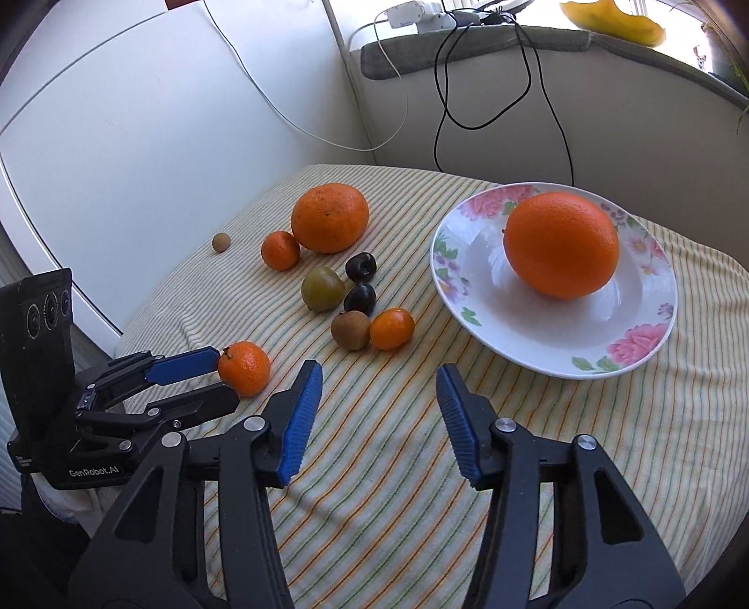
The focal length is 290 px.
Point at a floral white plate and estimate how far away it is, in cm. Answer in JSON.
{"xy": [607, 332], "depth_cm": 12.4}
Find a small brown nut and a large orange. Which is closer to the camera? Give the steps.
Small brown nut: pixel (349, 328), depth ≈ 17.4 cm
Large orange: pixel (560, 241), depth ≈ 12.7 cm
Depths: 12.7 < 17.4
Answer: large orange
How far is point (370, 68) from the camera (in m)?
0.412
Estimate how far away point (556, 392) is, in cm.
12.6
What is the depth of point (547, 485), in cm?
9.6
